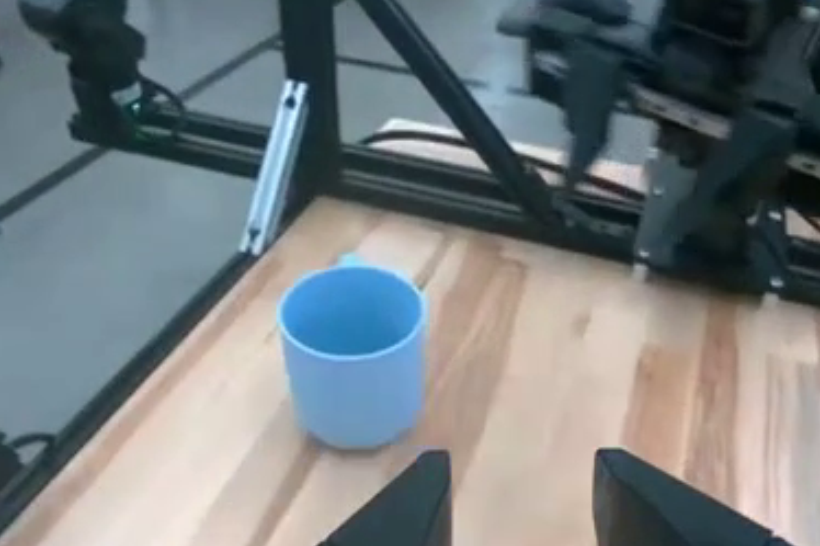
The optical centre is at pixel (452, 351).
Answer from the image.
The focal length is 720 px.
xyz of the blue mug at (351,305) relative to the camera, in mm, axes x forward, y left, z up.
[455, 66, 30]
